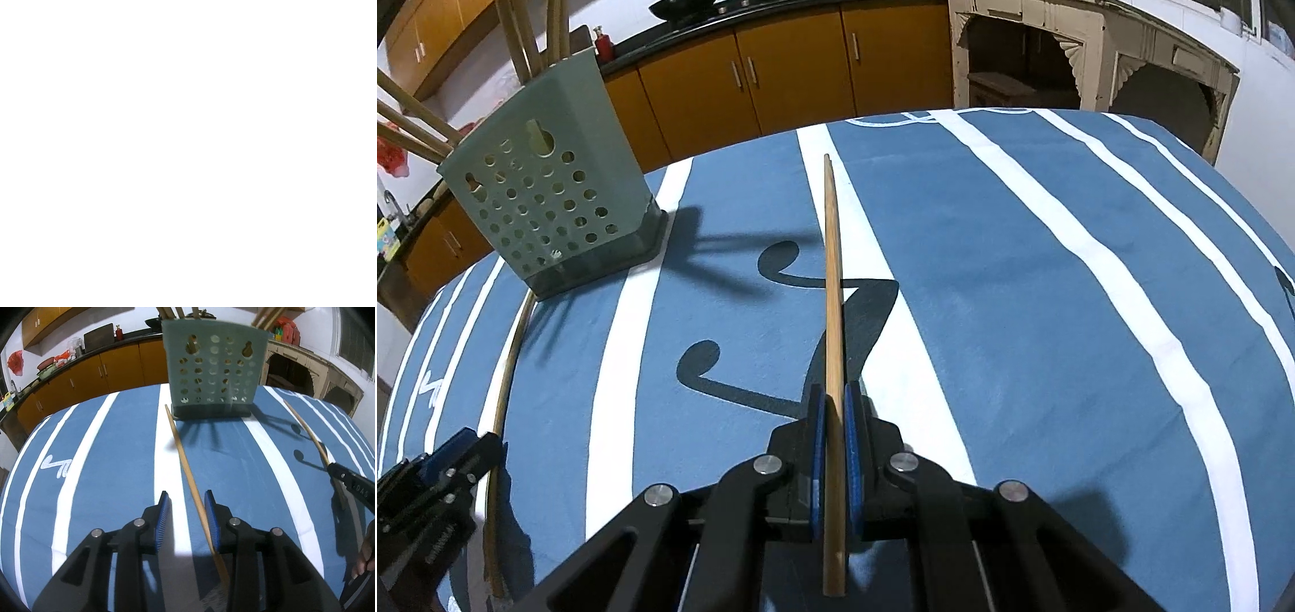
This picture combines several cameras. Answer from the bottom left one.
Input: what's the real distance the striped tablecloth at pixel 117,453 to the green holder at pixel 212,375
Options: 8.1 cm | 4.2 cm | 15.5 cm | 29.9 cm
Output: 15.5 cm
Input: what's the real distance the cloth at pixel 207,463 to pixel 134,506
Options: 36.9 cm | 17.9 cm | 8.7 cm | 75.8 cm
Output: 8.7 cm
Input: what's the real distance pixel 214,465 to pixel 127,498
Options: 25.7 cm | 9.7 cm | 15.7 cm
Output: 9.7 cm
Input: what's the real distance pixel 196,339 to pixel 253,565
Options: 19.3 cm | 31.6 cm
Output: 19.3 cm
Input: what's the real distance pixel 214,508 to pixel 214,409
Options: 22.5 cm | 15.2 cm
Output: 15.2 cm
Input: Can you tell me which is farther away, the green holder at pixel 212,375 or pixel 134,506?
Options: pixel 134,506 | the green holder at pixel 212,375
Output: the green holder at pixel 212,375
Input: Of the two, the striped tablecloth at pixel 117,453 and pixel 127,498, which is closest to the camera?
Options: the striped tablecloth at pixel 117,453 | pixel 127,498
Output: pixel 127,498
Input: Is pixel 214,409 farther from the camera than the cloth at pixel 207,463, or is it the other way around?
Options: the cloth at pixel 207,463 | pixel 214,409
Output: pixel 214,409
